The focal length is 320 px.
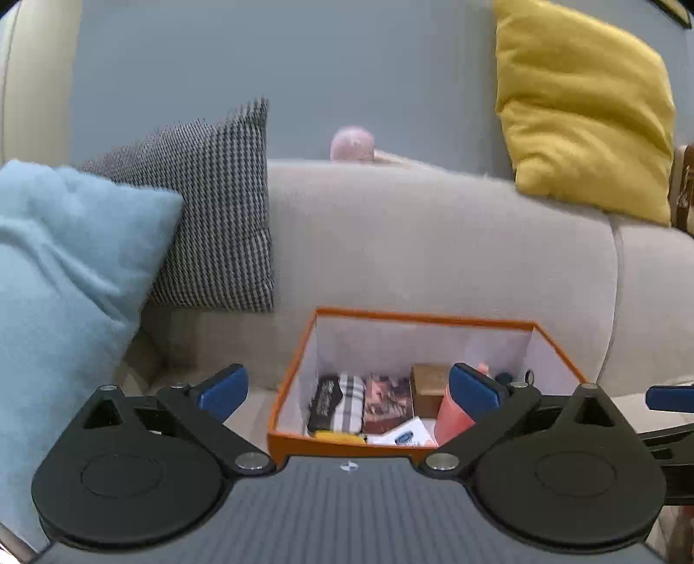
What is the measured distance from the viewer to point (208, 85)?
0.51 meters

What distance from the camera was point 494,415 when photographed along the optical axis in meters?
0.07

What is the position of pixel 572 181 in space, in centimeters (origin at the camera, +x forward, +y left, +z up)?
(38.2, -33.6, 16.0)

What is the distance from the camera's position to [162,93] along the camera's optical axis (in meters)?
0.52

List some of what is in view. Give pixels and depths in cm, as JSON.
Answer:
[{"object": "brown carton", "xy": [427, 388], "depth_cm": 36.3}, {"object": "checked pouch", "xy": [343, 399], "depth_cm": 37.1}, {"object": "yellow cushion", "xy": [581, 113], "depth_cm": 36.4}, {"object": "houndstooth cushion", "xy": [217, 217], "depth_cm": 33.1}, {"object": "pink ball-headed stick", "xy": [352, 143], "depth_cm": 49.9}, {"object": "orange box", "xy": [425, 318], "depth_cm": 38.9}]

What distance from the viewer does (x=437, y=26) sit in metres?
0.43

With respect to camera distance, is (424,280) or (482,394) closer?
(482,394)

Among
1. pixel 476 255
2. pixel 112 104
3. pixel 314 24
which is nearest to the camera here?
pixel 476 255

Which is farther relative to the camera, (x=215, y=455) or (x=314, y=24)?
(x=314, y=24)

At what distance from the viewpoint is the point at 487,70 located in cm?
45.7

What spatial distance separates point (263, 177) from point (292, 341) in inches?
8.26

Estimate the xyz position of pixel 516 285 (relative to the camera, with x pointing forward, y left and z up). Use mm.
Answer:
(393, -224, 4)

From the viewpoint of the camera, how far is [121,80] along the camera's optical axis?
19.68 inches

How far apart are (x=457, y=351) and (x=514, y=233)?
0.579 ft

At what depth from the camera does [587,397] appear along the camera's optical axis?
0.07m

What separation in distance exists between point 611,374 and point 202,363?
2.196 feet

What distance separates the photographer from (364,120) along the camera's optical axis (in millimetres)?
523

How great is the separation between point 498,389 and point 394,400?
0.958ft
